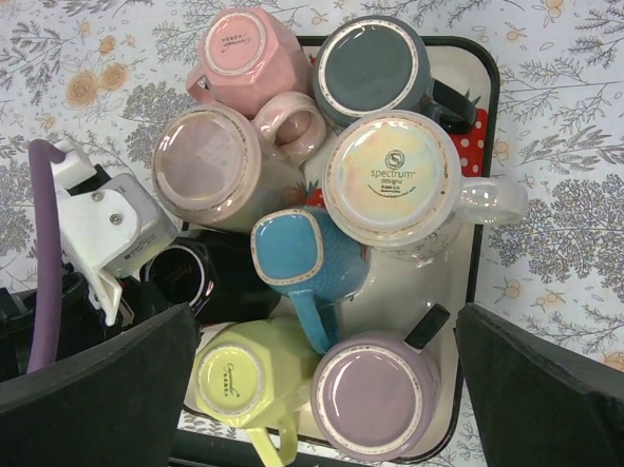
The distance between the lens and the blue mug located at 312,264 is 30 centimeters.
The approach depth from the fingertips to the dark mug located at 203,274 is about 11 centimeters.
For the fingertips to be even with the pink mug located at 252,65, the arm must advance 22 centimeters.
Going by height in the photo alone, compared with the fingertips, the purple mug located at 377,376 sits lower.
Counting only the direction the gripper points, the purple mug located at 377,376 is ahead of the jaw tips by 5 centimeters.
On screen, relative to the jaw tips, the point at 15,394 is lower.
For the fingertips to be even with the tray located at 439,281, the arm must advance 15 centimeters.
